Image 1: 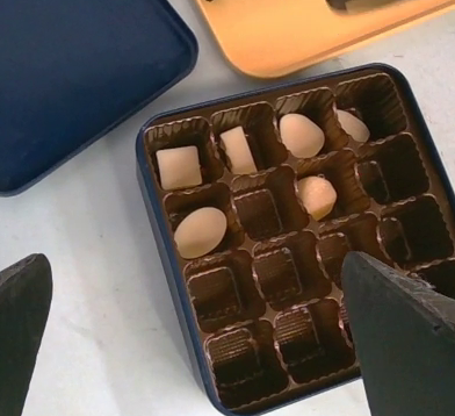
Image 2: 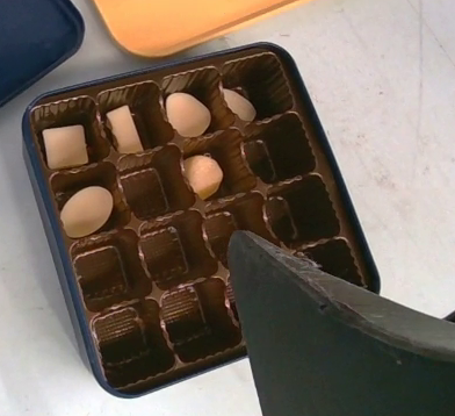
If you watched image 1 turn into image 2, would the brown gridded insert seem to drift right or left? left
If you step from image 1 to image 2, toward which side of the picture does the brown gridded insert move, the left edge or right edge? left edge
